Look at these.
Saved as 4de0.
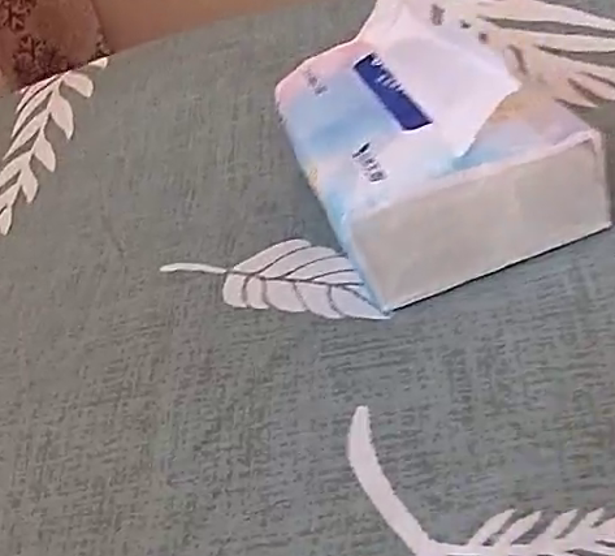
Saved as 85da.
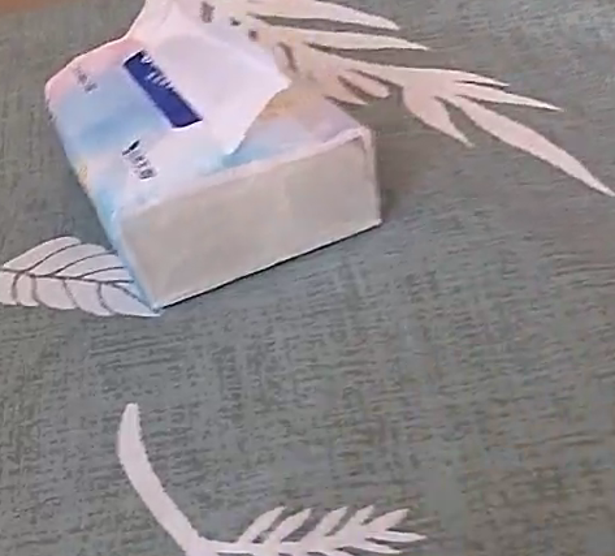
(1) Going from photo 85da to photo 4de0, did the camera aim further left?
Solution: yes
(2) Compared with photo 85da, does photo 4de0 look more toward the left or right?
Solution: left
